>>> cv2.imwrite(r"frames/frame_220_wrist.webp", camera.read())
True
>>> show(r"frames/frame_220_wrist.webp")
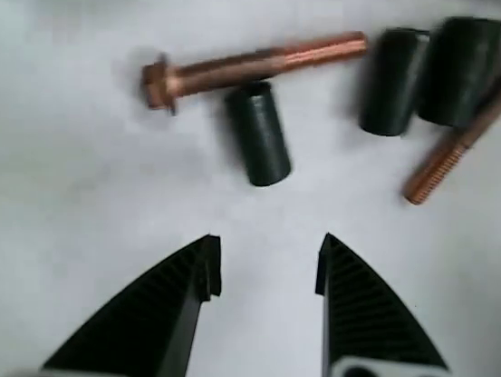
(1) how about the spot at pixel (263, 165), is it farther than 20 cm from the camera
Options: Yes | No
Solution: No
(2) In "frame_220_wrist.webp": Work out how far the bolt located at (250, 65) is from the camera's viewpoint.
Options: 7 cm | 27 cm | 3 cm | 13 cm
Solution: 13 cm
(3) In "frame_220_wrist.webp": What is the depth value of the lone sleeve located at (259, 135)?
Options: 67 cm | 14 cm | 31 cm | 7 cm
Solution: 14 cm
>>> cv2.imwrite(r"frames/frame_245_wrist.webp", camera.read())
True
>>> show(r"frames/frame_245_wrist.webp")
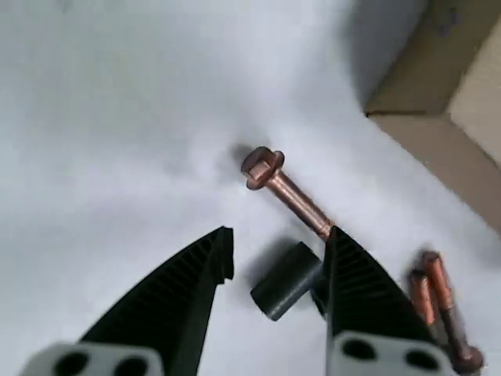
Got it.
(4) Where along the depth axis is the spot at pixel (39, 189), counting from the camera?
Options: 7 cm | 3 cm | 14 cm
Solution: 14 cm
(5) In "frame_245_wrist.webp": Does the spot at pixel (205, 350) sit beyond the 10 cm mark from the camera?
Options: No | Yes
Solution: Yes
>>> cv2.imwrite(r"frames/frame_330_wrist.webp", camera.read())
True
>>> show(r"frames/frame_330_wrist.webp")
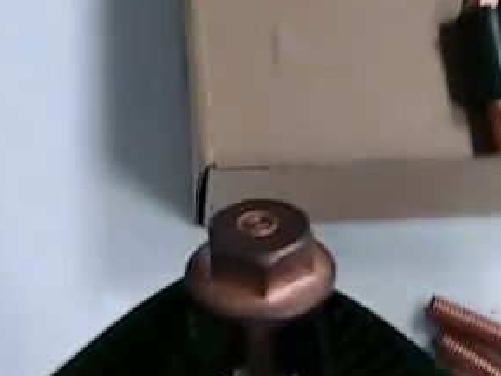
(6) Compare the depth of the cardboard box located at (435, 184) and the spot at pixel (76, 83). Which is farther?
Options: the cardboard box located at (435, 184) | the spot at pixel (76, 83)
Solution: the spot at pixel (76, 83)
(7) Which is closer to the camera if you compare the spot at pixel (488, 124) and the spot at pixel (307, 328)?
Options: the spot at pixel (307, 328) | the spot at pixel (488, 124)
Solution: the spot at pixel (307, 328)
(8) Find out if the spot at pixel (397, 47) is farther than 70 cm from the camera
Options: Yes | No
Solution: No
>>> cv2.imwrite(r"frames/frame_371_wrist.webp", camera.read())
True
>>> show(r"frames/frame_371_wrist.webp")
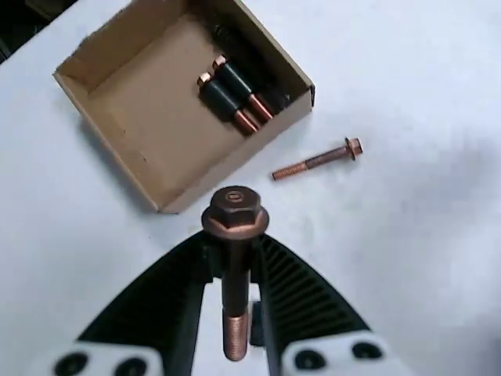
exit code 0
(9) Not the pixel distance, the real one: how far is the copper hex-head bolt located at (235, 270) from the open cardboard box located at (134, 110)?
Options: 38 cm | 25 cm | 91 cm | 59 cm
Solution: 25 cm
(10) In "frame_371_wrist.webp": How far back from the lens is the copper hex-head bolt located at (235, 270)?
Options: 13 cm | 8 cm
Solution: 13 cm
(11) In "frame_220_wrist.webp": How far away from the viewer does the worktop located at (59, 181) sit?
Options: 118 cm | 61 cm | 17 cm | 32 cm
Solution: 17 cm
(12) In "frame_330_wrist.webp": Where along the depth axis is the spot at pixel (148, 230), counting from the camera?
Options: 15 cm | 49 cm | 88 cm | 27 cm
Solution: 27 cm
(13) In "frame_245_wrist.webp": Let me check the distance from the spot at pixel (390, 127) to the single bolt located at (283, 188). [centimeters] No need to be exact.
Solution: 6 cm
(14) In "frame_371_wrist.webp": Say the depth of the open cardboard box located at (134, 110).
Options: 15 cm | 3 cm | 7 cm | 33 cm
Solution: 33 cm
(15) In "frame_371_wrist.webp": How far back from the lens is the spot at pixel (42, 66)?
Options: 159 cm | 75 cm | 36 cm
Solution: 36 cm
